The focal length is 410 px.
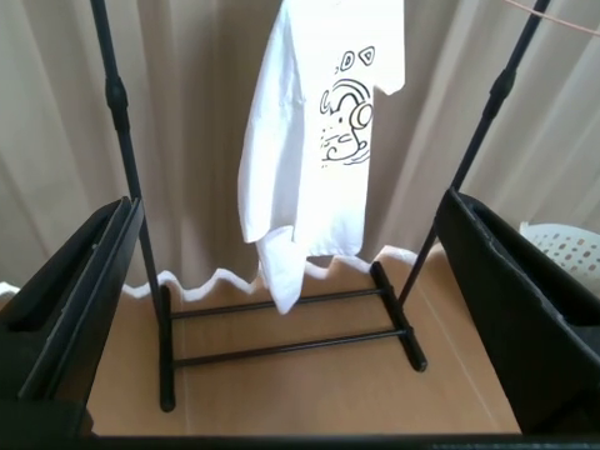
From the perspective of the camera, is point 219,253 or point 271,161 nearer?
point 271,161

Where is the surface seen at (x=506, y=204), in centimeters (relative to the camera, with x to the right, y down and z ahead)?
(71.1, -7.2, 151.2)

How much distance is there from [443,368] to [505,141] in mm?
710

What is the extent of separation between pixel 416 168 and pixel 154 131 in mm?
817

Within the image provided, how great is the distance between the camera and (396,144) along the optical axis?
1186 millimetres

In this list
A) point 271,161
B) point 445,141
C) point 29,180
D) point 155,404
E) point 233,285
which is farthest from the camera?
point 233,285

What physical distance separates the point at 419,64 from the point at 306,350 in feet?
2.838

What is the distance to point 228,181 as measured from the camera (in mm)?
1107

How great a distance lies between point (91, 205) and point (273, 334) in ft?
2.203

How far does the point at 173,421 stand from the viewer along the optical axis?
3.571ft

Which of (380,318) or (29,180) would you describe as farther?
(380,318)

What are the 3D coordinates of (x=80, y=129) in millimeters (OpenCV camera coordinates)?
(-503, -219, 892)

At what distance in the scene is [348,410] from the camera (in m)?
1.177

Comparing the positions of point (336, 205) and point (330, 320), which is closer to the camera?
point (336, 205)

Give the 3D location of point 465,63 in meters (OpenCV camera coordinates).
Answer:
(0.416, -0.413, 1.094)

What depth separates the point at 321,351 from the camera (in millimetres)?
1297

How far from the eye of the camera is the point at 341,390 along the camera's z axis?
121.6 cm

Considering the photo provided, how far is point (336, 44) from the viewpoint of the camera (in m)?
0.705

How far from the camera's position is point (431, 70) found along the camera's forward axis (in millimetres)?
1020

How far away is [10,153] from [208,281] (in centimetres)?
72.8

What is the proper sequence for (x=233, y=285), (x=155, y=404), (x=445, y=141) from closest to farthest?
1. (x=155, y=404)
2. (x=445, y=141)
3. (x=233, y=285)

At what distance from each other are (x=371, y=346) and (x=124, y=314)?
0.808 metres

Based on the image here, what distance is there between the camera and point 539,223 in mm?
1656
